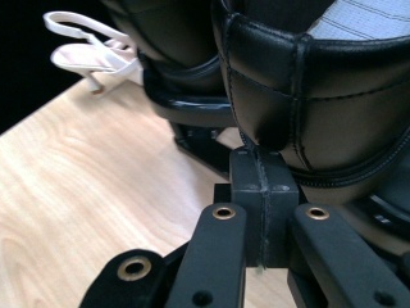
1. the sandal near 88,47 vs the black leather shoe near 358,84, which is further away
The sandal.
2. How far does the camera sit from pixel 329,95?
About 7.1 cm.
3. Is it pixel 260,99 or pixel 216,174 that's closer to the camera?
Pixel 260,99.
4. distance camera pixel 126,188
About 31.1 cm.
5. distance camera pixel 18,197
About 34.1 cm.
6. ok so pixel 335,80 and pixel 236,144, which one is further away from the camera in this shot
Pixel 236,144.
